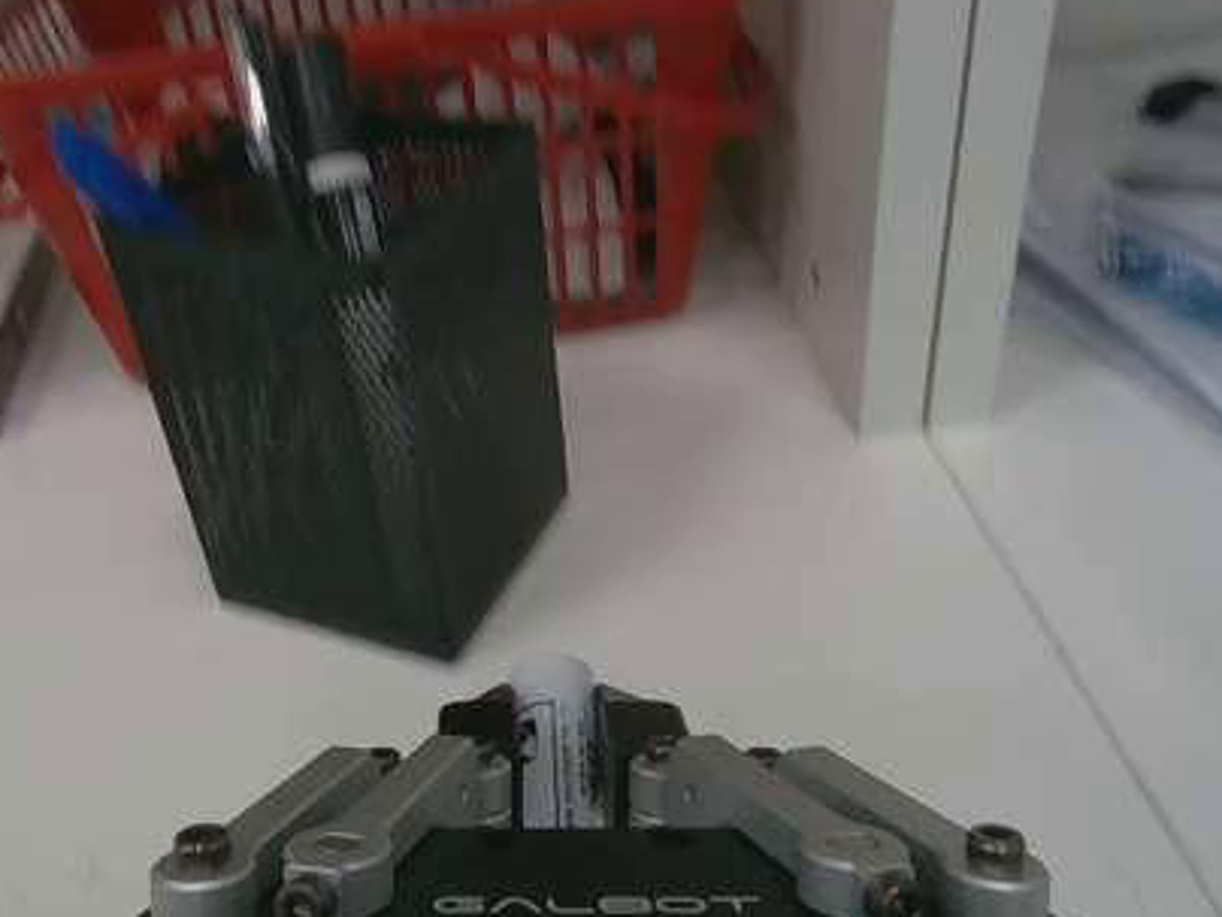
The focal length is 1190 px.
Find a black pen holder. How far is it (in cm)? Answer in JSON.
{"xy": [361, 413], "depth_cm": 24.8}
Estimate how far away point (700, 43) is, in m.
0.337
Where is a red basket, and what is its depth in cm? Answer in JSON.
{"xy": [567, 7], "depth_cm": 31.7}
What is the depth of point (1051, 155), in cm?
40.9
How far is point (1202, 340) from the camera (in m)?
0.332
